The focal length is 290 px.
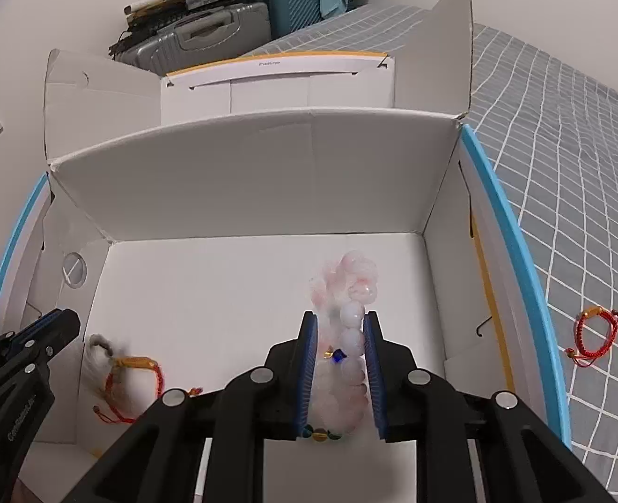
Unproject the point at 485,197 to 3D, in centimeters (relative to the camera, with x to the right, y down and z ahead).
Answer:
(8.8, -2.7, 12.4)

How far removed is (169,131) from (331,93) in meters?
0.26

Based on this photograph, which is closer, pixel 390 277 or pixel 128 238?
pixel 390 277

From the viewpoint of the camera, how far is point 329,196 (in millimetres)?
211

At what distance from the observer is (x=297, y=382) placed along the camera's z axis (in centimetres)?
7.5

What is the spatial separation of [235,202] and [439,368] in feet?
0.65

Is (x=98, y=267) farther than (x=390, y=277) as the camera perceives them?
Yes

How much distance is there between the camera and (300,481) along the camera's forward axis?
5.83 inches

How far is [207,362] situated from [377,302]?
0.455 ft

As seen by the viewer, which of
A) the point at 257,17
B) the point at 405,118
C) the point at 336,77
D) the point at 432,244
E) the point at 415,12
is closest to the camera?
the point at 405,118

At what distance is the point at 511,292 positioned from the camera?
0.334 feet

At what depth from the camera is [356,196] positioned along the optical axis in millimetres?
209

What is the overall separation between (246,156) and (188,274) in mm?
121

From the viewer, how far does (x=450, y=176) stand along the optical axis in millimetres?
171

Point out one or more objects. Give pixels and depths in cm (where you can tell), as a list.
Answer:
- red cord bracelet [133,381]
- box [264,180]: 19.9 cm
- pink-white bead bracelet [351,316]
- grey checked bed [592,180]

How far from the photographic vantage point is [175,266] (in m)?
0.25

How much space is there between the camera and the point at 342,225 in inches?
9.41

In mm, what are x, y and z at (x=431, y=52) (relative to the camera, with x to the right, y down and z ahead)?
(101, -174, 190)
